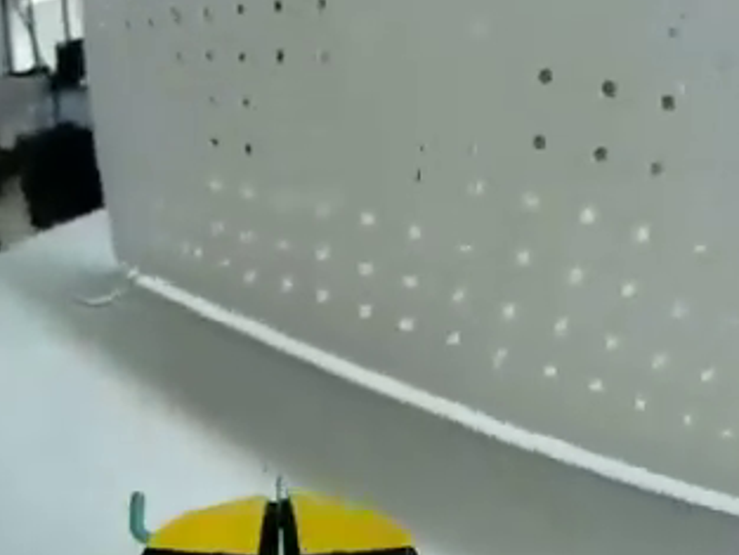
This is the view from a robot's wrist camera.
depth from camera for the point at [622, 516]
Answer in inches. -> About 8 in from the camera.
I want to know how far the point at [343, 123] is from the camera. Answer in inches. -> It's 9 in away.
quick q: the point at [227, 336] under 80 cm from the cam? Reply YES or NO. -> YES
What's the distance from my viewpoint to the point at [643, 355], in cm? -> I'd say 20 cm.
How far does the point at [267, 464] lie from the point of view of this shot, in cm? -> It's about 23 cm away.
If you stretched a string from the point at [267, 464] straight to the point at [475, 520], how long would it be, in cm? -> That's roughly 10 cm.
